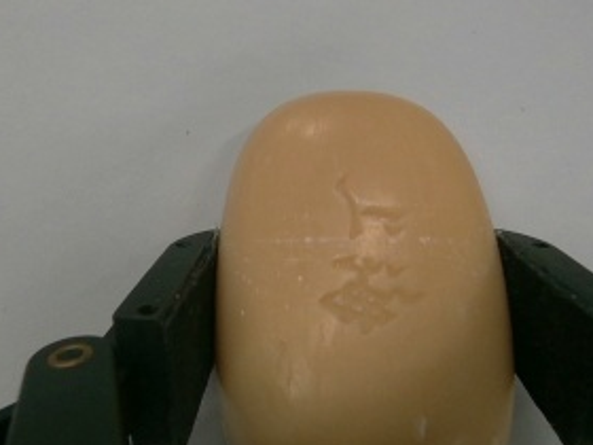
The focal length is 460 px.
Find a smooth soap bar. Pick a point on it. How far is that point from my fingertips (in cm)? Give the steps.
Where the fingertips would meet: at (348, 263), depth ≈ 11.2 cm
Smooth soap bar: at (365, 354), depth ≈ 6.8 cm
Ahead = object depth - fingertip depth = 6.8 - 11.2 = -4.4 cm
Right of the fingertips ≈ -0.2 cm
Down from the fingertips ≈ 1.1 cm
Total distance = sqrt(ahead^2 + right^2 + down^2) = sqrt((-4.4)^2 + (-0.2)^2 + 1.1^2) = 4.5 cm
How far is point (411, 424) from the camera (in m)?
0.066
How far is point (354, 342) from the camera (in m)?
0.069
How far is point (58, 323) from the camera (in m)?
0.105
